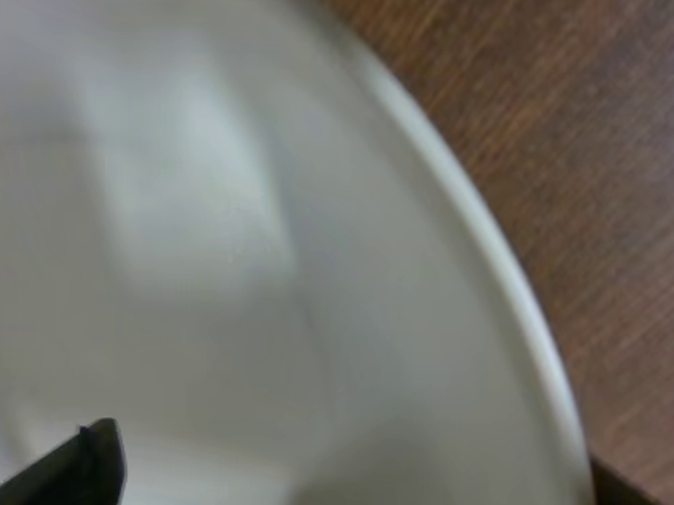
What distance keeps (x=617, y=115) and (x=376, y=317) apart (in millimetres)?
56

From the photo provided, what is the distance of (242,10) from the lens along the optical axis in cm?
9.4

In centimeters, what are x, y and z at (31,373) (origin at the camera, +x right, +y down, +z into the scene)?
(-8.3, 3.3, 13.5)

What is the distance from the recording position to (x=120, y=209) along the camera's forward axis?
0.11 m

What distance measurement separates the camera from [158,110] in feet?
0.34

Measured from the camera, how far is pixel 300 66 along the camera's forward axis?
0.313 feet

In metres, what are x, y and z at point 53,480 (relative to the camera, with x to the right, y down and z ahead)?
(-0.041, 0.033, 0.071)

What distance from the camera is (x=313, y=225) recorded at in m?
0.10

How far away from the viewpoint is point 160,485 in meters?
0.14

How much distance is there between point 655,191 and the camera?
9.0 centimetres

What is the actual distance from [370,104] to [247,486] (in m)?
0.10

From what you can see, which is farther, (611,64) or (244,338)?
(244,338)

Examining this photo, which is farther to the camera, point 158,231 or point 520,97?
point 158,231

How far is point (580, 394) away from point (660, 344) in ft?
0.06

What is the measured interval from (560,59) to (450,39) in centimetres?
1.8

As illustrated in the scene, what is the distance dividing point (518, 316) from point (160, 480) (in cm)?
10.3

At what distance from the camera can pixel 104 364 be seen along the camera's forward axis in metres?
0.13

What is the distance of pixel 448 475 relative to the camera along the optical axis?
11.6 cm

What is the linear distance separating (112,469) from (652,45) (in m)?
0.11

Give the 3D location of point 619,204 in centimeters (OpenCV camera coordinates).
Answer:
(4.8, -0.8, 9.2)

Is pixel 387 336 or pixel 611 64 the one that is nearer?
pixel 611 64
